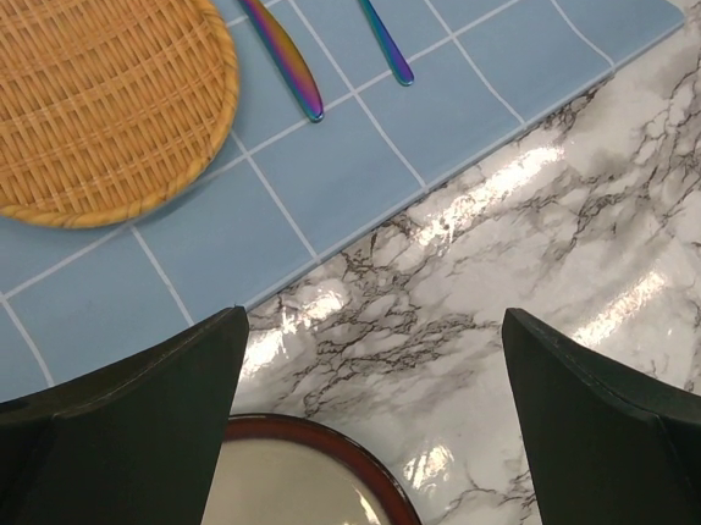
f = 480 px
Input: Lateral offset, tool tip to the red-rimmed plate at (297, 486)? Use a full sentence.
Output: Compared with the fingertips, the red-rimmed plate sits off to the side by 0.05 metres left.
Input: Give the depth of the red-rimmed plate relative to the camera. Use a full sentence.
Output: Along the camera's viewing axis, the red-rimmed plate is 0.27 metres out.
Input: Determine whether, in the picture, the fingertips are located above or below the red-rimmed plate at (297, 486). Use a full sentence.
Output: In the picture, the fingertips are above the red-rimmed plate at (297, 486).
